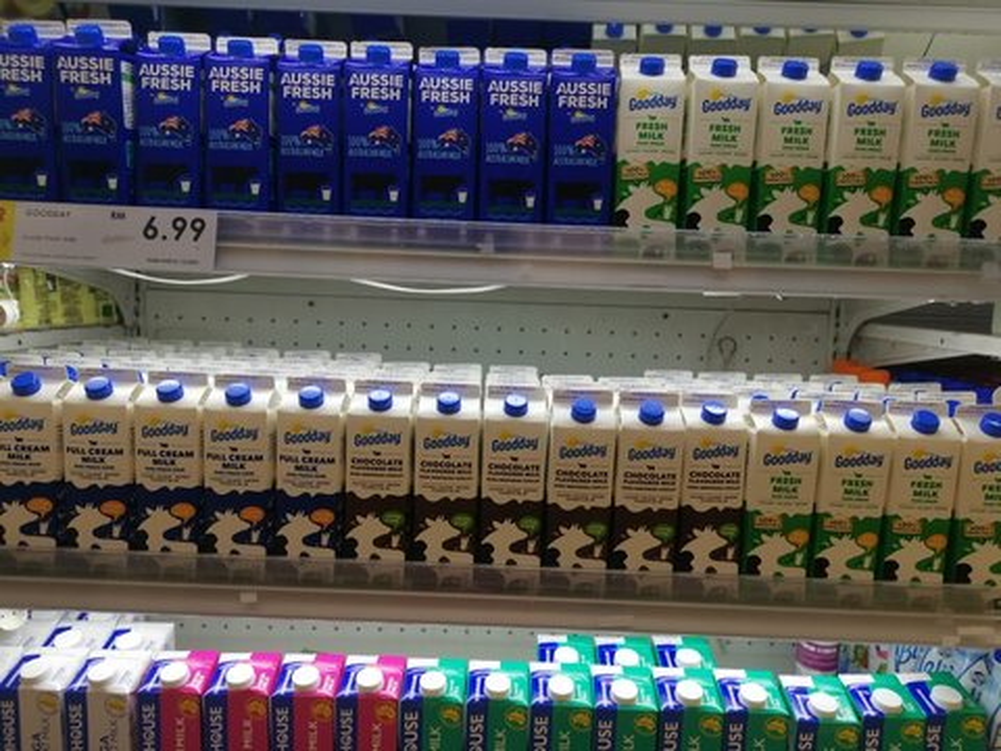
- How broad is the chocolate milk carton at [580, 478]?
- 0.07 m
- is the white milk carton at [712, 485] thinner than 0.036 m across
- nope
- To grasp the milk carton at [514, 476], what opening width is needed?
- 0.07 m
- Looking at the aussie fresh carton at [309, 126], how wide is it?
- 0.07 m
